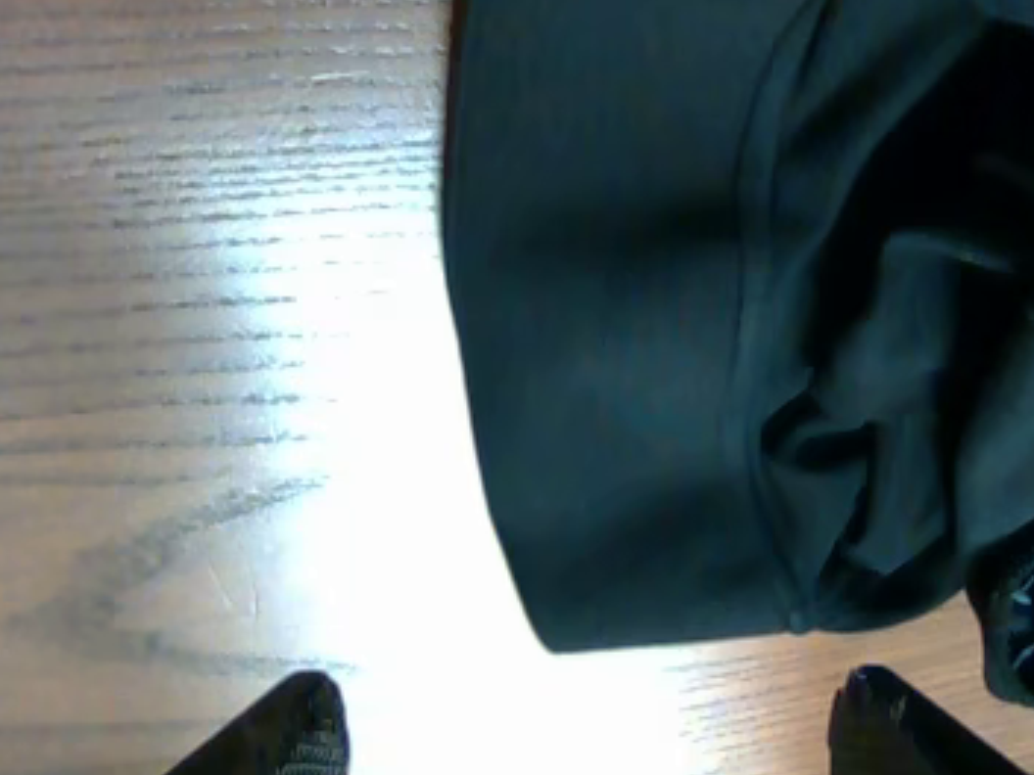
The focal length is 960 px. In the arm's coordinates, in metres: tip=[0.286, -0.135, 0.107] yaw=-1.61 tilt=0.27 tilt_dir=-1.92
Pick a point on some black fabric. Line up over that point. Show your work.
Black fabric: pixel (985, 215)
Where the gripper would land: (440, 257)
Offset right in the image ≈ 0.102 m
Offset up in the image ≈ 0.012 m
Image right, in the arm's axes = (cos(yaw), sin(yaw)) = (cos(-1.61), sin(-1.61)) = (-0.039, -0.999)
Image up, in the arm's axes = (-sin(yaw), cos(yaw)) = (0.999, -0.039)
Move = offset right × image right + offset up × image up = 0.102 × (-0.039, -0.999) + 0.012 × (0.999, -0.039) = (0.008, -0.102) m
New position = tip + move = (0.286, -0.135) + (0.008, -0.102) = (0.294, -0.237) m
Length of the move = √(0.008² + (-0.102)²) = 0.102 m
Already lined up (within 0.02 m)? 0.102 ≥ 0.02, so no
